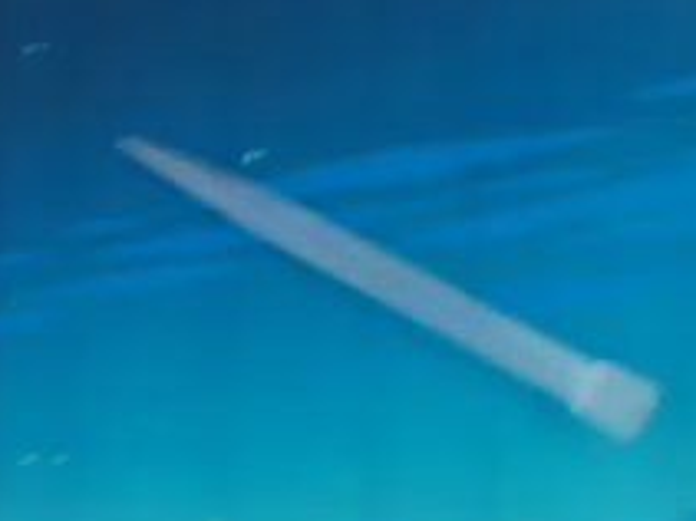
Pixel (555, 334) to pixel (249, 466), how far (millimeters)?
approx 86 mm
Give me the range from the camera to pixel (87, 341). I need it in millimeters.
379 mm or so.
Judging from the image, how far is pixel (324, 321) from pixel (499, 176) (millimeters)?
Roughly 59 mm in a straight line.
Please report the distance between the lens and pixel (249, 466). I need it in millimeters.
Its depth is about 379 mm.
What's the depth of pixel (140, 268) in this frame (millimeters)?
It's roughly 381 mm from the lens.
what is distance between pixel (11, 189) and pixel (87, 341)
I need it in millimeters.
That's roughly 44 mm.
